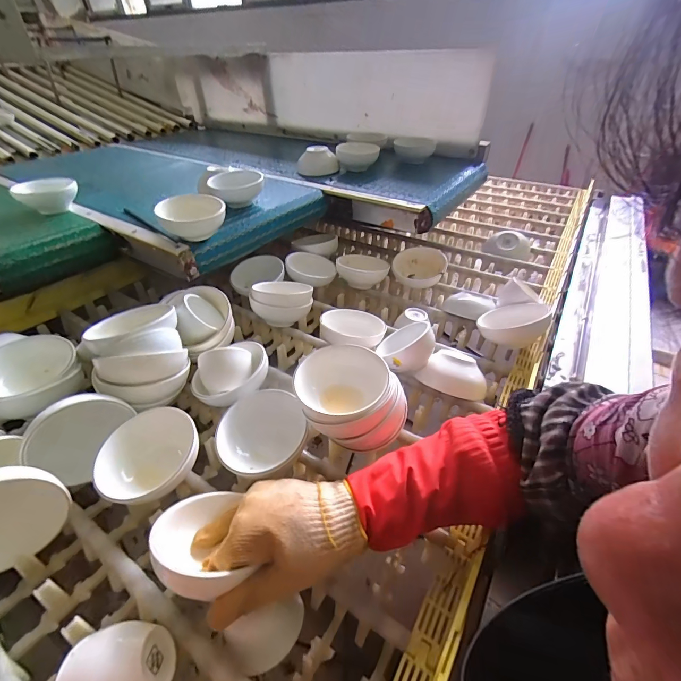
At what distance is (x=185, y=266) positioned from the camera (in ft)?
2.017

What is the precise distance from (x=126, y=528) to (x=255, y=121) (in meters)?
1.403

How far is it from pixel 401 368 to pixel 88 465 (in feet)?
1.443

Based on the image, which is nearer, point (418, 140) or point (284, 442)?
point (284, 442)

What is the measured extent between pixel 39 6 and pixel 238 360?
244.1 centimetres

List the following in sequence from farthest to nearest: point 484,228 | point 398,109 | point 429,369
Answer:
point 398,109
point 484,228
point 429,369

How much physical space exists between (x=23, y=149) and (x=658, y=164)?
2.279 metres

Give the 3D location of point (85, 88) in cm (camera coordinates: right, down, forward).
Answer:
(-117.1, -115.9, 161.0)

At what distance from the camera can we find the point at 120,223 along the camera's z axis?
694 millimetres

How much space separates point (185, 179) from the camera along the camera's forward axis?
95.2 cm

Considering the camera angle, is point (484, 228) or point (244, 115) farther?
point (244, 115)

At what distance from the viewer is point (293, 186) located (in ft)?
2.830

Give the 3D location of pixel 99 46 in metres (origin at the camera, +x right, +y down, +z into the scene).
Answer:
(-1.076, -1.311, 1.562)

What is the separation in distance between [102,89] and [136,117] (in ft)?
1.262

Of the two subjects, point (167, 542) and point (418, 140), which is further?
point (418, 140)

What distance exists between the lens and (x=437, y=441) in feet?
1.191

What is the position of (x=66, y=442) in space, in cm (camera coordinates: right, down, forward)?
(-34.4, 12.8, 43.9)

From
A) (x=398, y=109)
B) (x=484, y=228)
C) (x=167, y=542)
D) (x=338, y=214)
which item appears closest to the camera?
(x=167, y=542)

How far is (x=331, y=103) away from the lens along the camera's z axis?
122.4 centimetres

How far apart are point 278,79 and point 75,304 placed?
39.35 inches

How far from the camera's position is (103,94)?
1.605 m

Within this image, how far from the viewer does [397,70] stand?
0.995 metres

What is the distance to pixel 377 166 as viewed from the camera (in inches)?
36.21
